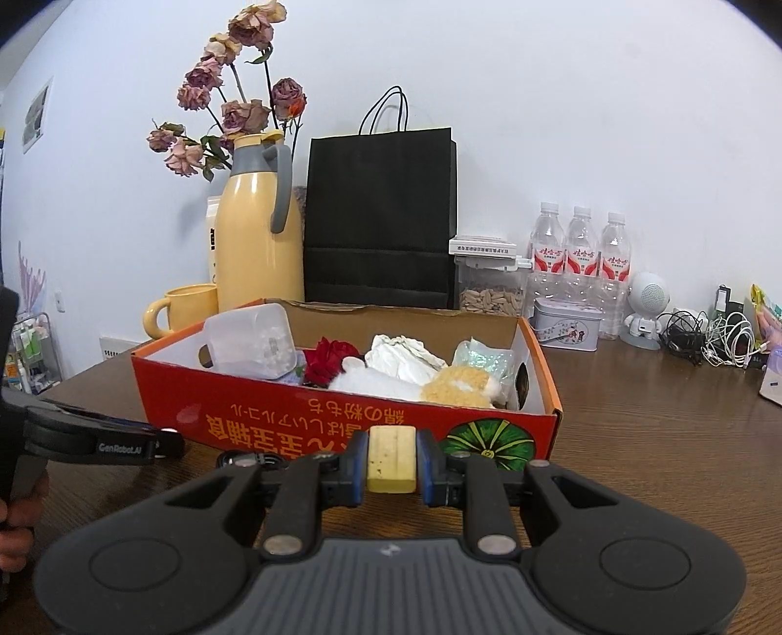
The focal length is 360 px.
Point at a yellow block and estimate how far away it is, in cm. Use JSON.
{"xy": [392, 458], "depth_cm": 11.0}
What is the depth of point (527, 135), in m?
0.545
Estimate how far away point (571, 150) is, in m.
0.532
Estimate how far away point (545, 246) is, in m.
0.559
